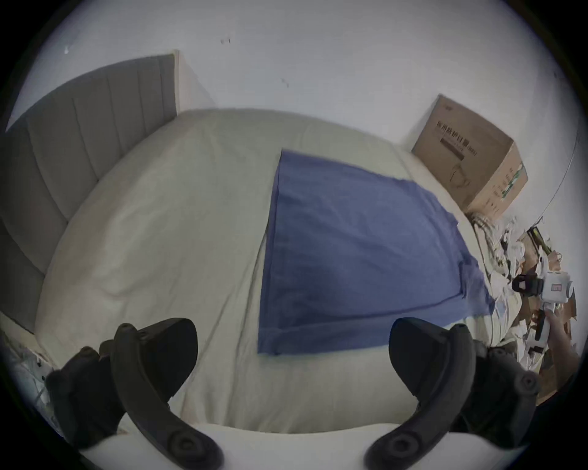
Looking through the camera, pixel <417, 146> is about 35.0 inches away.
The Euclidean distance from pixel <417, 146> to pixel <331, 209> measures 42.9 inches.
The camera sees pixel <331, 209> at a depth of 13.9 inches.
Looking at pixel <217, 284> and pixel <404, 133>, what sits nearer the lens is pixel <217, 284>.
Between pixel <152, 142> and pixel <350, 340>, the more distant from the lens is pixel <152, 142>.
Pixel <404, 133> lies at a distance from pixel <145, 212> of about 52.4 inches.
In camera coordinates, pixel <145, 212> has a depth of 10.1 inches.
